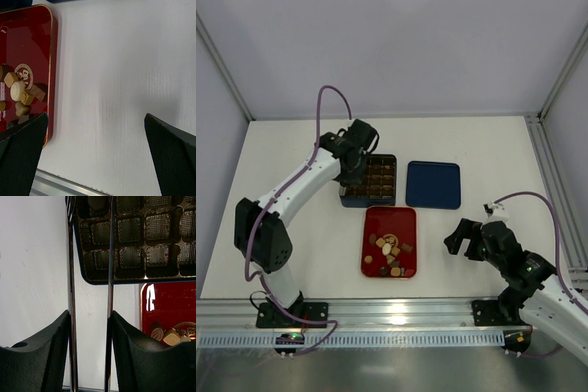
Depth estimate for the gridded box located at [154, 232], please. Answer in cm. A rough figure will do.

24

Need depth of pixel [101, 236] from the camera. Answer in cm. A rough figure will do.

26

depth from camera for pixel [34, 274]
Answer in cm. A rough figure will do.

32

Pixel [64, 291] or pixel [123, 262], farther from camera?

pixel [64, 291]

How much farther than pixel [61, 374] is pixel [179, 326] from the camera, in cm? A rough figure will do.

20

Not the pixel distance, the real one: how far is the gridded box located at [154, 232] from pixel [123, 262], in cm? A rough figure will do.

6

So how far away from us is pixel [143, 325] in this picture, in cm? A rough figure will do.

30

